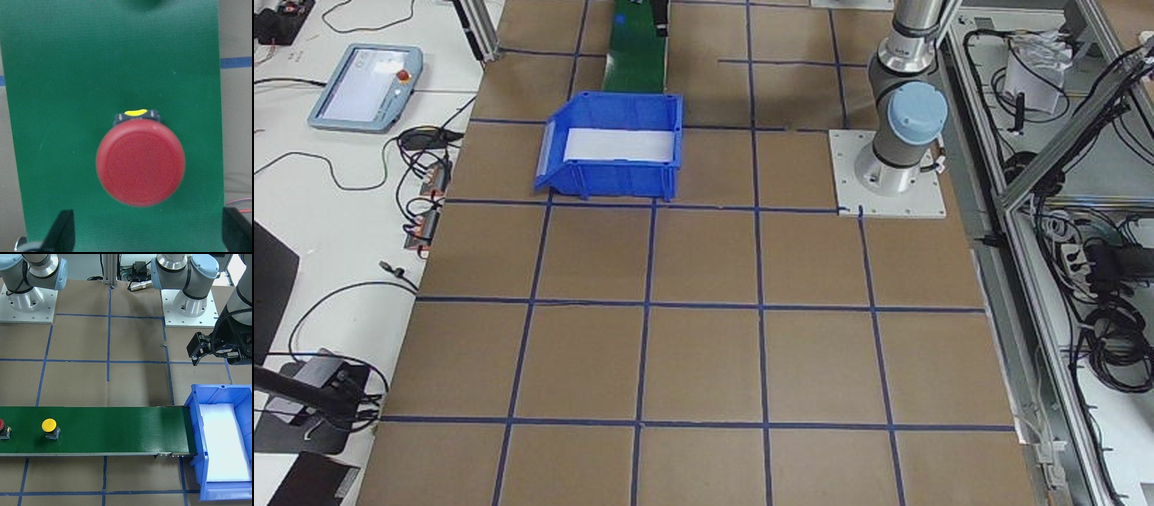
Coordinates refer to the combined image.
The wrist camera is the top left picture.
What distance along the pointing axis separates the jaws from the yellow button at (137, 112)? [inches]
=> 0.6 in.
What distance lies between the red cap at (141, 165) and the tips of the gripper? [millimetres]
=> 40 mm in a straight line.
